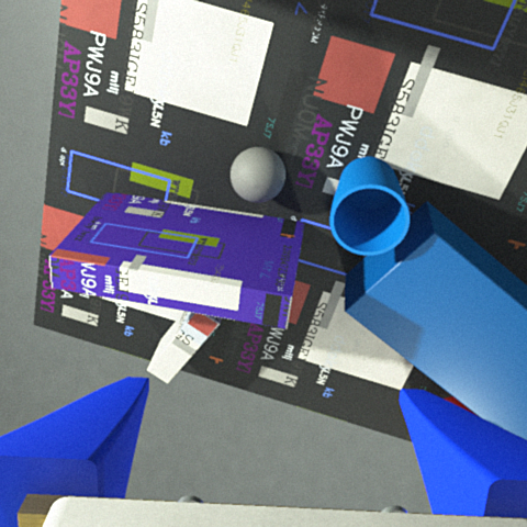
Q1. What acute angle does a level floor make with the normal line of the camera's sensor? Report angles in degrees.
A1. 60

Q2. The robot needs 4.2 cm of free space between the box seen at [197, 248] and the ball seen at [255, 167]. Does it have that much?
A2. no

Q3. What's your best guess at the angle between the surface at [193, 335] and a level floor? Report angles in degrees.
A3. 0

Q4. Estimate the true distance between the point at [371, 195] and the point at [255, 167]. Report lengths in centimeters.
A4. 9.1

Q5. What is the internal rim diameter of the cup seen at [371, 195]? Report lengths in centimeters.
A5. 4.5

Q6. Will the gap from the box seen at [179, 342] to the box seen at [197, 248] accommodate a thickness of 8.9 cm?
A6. no

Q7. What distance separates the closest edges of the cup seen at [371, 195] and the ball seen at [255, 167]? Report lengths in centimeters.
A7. 3.7

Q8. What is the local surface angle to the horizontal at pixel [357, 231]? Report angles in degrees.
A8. 86

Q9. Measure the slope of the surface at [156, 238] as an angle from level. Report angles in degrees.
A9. 90

